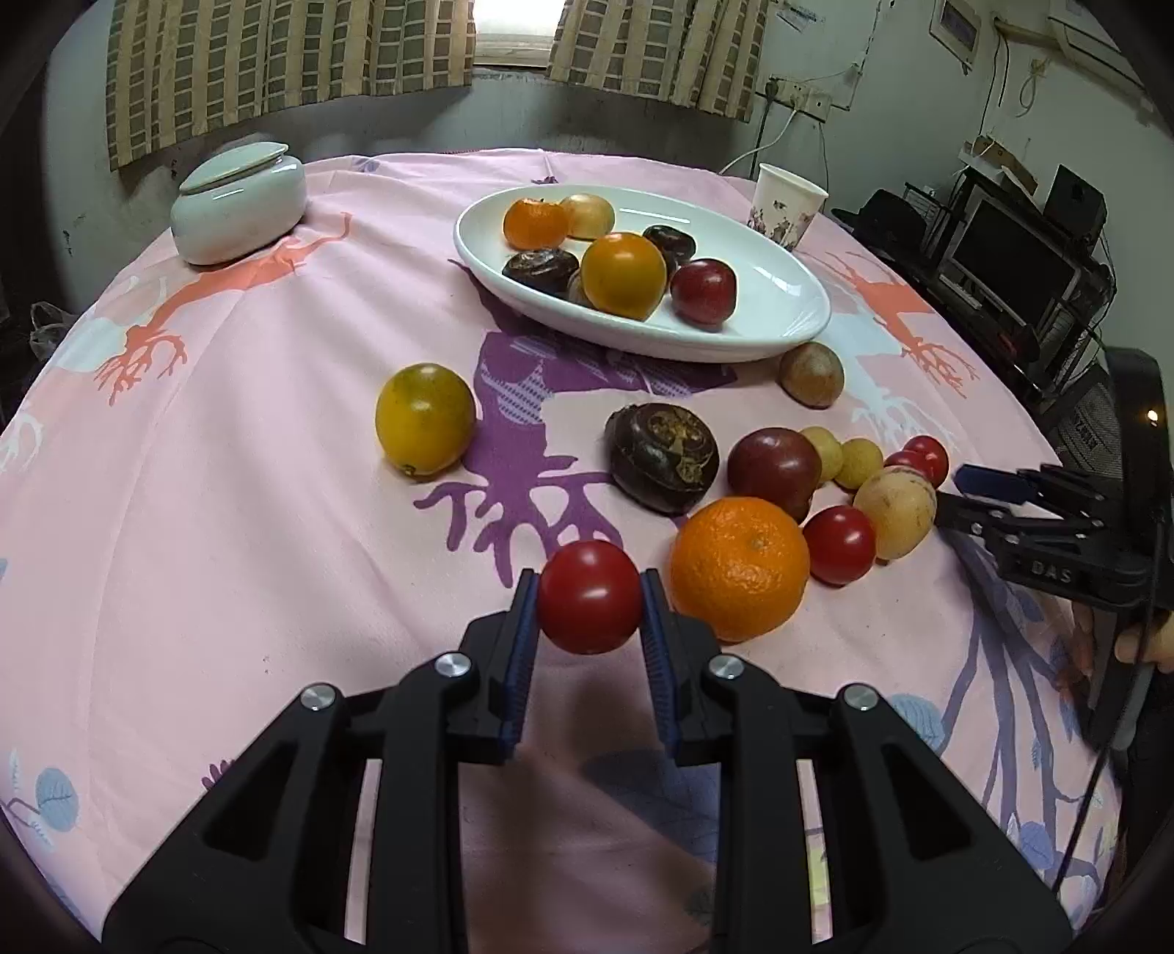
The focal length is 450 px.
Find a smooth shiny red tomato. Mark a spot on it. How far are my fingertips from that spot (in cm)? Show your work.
Where the fingertips would meet: pixel (585, 583), depth ≈ 13.1 cm
Smooth shiny red tomato: pixel (589, 596), depth ≈ 10.3 cm
Ahead = object depth − fingertip depth = 10.3 − 13.1 = -2.8 cm
Right of the fingertips ≈ 0.1 cm
Down from the fingertips ≈ -0.4 cm
Total distance = √(ahead² + right² + down²) = √((-2.8)² + 0.1² + (-0.4)²) = 2.8 cm
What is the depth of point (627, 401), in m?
0.202
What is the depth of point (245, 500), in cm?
13.9
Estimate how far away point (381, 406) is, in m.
0.149
